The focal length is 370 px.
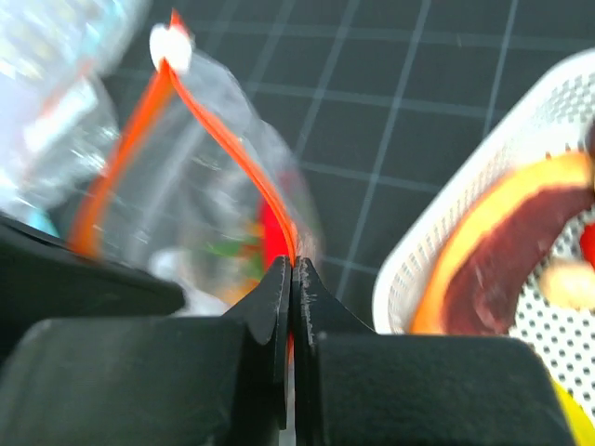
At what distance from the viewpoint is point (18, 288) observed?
12.9 cm

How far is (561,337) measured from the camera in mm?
327

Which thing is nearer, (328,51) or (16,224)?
(16,224)

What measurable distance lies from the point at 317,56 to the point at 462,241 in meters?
0.33

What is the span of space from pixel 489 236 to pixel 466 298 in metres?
0.07

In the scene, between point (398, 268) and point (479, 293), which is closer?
point (398, 268)

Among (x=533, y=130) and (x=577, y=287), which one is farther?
(x=533, y=130)

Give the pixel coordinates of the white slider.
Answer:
[172,48]

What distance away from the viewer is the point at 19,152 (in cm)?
56.6

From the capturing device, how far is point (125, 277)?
0.514 ft

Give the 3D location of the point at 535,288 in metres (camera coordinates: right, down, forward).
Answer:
(0.226, 0.063, 0.343)

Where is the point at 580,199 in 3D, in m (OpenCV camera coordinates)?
(0.267, -0.022, 0.342)

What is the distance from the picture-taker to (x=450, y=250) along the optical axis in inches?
13.69

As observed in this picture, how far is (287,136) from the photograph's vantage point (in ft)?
1.58

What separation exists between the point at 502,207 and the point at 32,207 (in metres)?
0.61

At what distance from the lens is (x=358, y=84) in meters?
0.48

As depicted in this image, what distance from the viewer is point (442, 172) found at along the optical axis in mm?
412

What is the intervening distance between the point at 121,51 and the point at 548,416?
74.5 centimetres
